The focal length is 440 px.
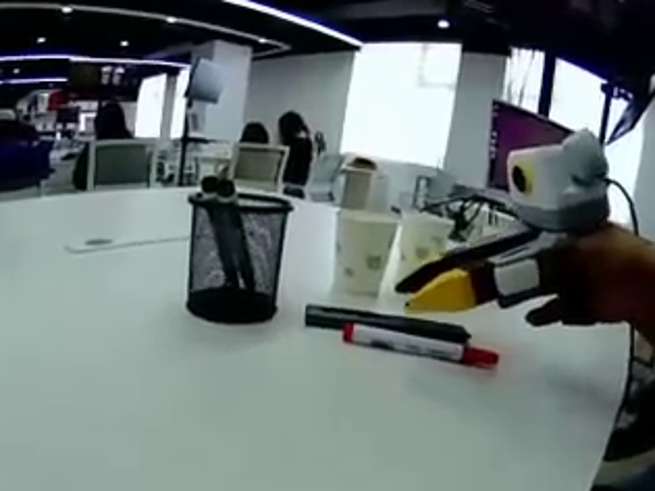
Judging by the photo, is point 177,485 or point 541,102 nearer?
point 177,485

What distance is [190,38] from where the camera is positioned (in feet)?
19.31

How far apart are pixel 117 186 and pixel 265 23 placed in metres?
3.94

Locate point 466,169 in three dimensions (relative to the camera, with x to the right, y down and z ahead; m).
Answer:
(1.582, -0.919, 4.859)

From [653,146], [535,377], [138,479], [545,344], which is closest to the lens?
[138,479]

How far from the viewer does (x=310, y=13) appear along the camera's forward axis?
16.012 feet

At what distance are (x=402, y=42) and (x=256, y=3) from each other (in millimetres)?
1942

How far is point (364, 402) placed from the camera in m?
0.27

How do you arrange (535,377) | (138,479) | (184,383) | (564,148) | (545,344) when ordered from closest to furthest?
1. (138,479)
2. (184,383)
3. (564,148)
4. (535,377)
5. (545,344)

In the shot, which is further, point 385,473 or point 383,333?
point 383,333

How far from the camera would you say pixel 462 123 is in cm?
488.6

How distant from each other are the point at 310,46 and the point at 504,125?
18.464 ft

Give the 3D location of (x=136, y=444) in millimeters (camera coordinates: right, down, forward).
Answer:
(-97, 96, 189)

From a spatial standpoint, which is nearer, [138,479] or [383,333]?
[138,479]

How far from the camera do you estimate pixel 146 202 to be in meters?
0.94

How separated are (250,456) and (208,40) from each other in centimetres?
660.6

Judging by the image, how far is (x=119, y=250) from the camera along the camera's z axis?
0.54 metres

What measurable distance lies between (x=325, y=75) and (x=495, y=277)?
6136 mm

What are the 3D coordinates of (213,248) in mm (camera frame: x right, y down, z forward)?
(-91, 1, 345)

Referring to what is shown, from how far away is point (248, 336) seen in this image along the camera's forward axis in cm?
33.6

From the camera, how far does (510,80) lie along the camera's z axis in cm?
444.7

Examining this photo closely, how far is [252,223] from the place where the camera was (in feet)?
1.11

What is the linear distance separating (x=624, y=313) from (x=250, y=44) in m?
6.67
